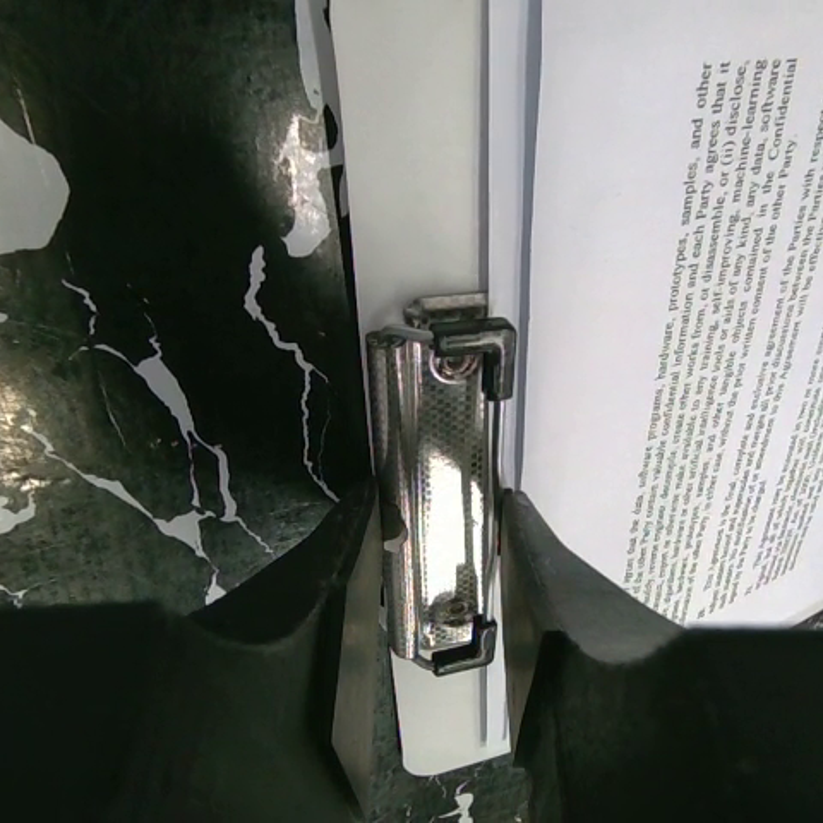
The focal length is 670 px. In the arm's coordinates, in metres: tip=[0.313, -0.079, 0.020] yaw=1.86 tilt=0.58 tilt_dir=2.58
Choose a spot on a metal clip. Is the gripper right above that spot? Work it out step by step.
Metal clip: pixel (439, 367)
Going straight down, the gripper lands at: (446, 504)
Offset right in the picture ~ -0.003 m
Offset up in the picture ~ 0.035 m
Picture right, in the arm's axes = (cos(yaw), sin(yaw)) = (cos(1.86), sin(1.86)) = (-0.285, 0.958)
Picture up, in the arm's axes = (-sin(yaw), cos(yaw)) = (-0.958, -0.285)
Move = offset right * picture right + offset up * picture up = -0.003 * (-0.285, 0.958) + 0.035 * (-0.958, -0.285) = (-0.033, -0.013) m
Goal = tip + move = (0.313, -0.079) + (-0.033, -0.013) = (0.280, -0.092) m
Distance to move = sqrt((-0.033)**2 + (-0.013)**2) = 0.035 m
Lined up (within 0.02 m)? 0.035 >= 0.02, so no
